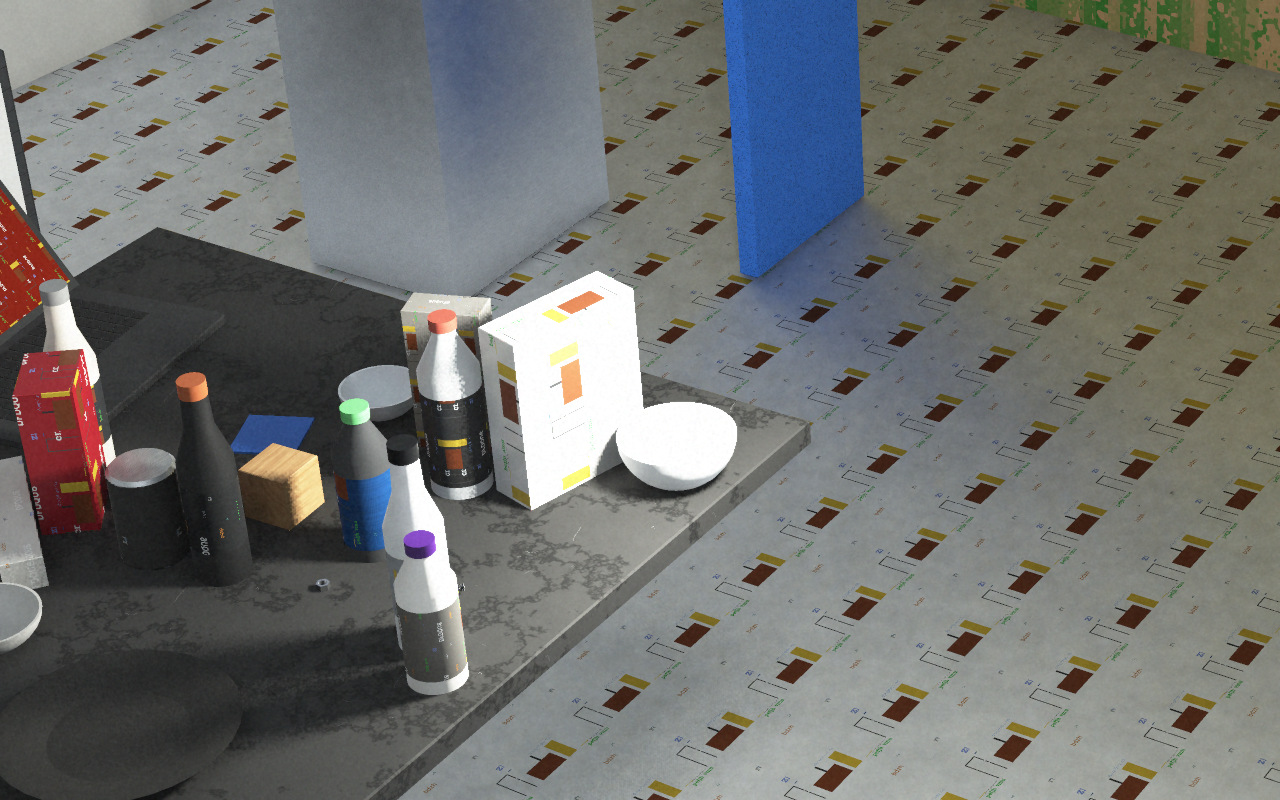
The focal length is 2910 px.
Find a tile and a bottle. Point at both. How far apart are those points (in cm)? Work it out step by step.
Tile: pixel (270, 433), depth ≈ 325.7 cm
Bottle: pixel (210, 491), depth ≈ 294.7 cm
Gap across the image ≈ 5.9 cm
Depth gap = 325.7 − 294.7 = 31.0 cm
Total distance = √(gap across the image² + depth gap²) = √(5.9² + 31.0²) = 31.6 cm
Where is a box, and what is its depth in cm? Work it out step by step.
Position in the image: (61, 441)
Opposite edges: (43, 352), (79, 531)
Size in pixels = √((79 − 43)² + (531 − 352)²) = 183 px
Physical size ≈ 19.6 cm
Distance from the camera = focal length × physical size / size in pixels = 2910 × 19.6 / 183 = 311.7 cm
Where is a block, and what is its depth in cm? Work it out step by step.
Position in the image: (281, 486)
Opposite edges: (274, 443), (287, 529)
Size in pixels = √((287 − 274)² + (529 − 443)²) = 87 px
Physical size ≈ 9.7 cm
Distance from the camera = focal length × physical size / size in pixels = 2910 × 9.7 / 87 = 324.4 cm
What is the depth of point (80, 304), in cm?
353.2
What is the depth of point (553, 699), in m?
3.947
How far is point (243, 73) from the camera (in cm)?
580.1
